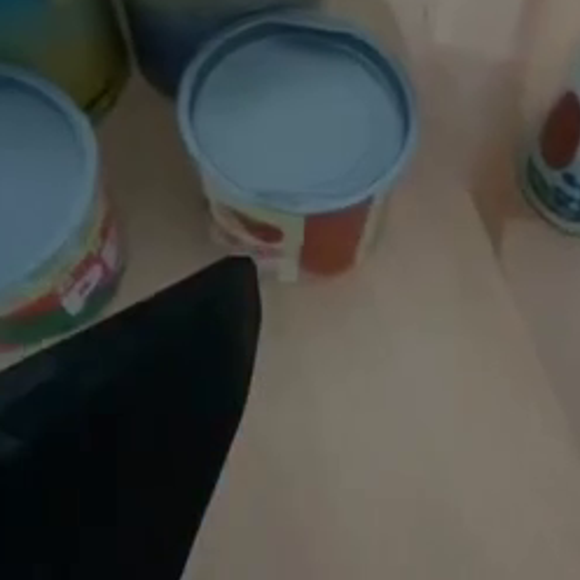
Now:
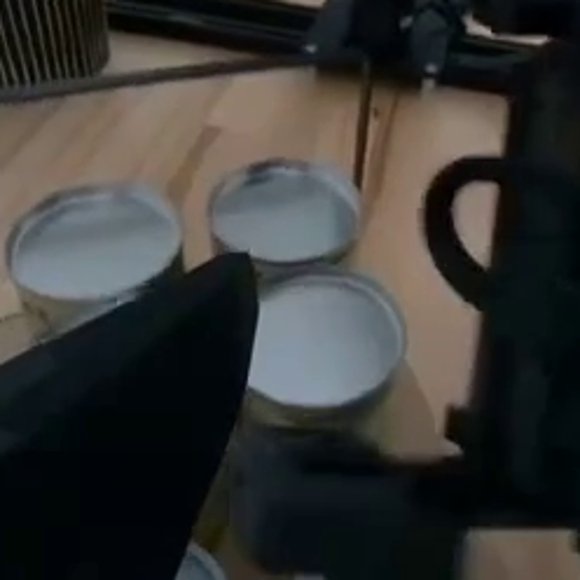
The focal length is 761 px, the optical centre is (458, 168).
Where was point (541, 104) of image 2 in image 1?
moved
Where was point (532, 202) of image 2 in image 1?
moved
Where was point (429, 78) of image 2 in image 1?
out of view
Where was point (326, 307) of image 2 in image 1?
out of view
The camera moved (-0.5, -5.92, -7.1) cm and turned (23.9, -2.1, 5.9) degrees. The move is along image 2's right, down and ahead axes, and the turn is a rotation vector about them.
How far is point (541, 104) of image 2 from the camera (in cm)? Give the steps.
Same point in image 1: it moved, so can't triangulate
Depth by eye ≈ 19.4 cm
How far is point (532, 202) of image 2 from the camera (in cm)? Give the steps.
Same point in image 1: it moved, so can't triangulate
Depth by eye ≈ 19.4 cm
